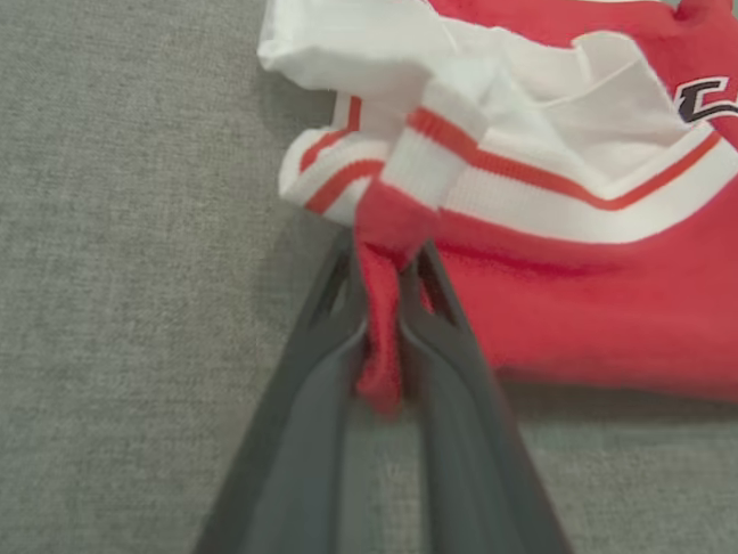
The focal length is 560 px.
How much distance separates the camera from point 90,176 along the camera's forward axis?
0.13m

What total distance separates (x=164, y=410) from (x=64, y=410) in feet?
0.06

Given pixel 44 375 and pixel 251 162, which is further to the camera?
pixel 251 162

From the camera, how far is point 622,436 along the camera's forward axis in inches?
5.58

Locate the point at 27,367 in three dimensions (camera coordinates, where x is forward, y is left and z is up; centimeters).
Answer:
(11.0, 6.8, -1.8)

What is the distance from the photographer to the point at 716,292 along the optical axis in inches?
5.98

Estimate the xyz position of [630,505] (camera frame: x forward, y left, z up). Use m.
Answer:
(0.134, -0.061, -0.053)

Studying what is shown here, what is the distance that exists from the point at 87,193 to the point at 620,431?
0.14 metres

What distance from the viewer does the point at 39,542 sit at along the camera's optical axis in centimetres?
9.9

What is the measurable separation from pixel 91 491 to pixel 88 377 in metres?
0.02

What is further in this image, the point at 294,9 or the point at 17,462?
the point at 294,9

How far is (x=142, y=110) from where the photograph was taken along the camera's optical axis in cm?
14.8

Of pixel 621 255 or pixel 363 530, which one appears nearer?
pixel 363 530

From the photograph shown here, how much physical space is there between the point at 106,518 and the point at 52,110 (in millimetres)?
101

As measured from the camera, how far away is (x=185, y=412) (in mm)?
115

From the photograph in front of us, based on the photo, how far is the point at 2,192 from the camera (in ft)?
0.41

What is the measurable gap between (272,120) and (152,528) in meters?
0.11

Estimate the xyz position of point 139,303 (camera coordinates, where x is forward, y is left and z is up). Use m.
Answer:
(0.123, 0.051, -0.006)

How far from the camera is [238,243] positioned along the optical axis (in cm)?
13.6

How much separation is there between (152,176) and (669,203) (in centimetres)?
14.0

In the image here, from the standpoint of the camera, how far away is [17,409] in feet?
0.35

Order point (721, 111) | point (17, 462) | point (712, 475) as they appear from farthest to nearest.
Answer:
point (721, 111) → point (712, 475) → point (17, 462)

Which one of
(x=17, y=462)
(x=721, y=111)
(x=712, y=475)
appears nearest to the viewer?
(x=17, y=462)
